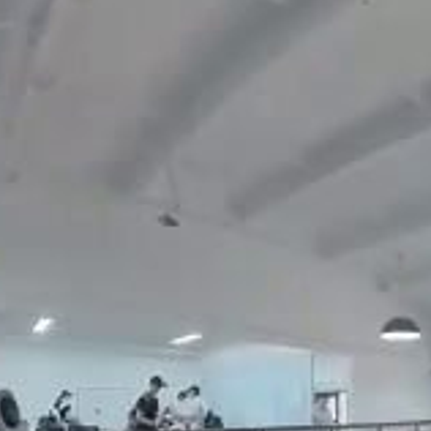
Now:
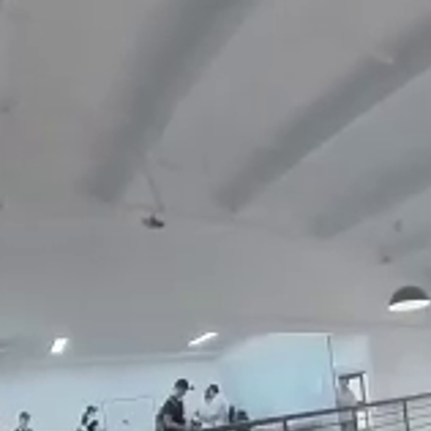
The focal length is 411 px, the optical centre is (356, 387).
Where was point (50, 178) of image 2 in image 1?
[70, 158]
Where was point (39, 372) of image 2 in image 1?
[17, 350]
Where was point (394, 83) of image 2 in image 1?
[422, 124]
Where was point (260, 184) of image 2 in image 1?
[274, 197]
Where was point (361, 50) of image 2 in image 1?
[397, 88]
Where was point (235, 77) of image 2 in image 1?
[273, 93]
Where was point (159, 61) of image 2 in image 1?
[203, 65]
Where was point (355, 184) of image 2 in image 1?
[365, 211]
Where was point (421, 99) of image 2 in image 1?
out of view
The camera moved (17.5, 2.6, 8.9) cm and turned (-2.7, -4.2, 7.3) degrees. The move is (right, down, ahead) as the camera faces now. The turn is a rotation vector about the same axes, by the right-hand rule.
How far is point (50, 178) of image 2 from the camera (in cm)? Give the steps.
In image 1: (70, 158)
Lens distortion: too large to triangulate
Depth: about 302.8 cm
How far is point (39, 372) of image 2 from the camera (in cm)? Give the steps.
In image 1: (17, 350)
Lens distortion: too large to triangulate
Depth: about 564.9 cm
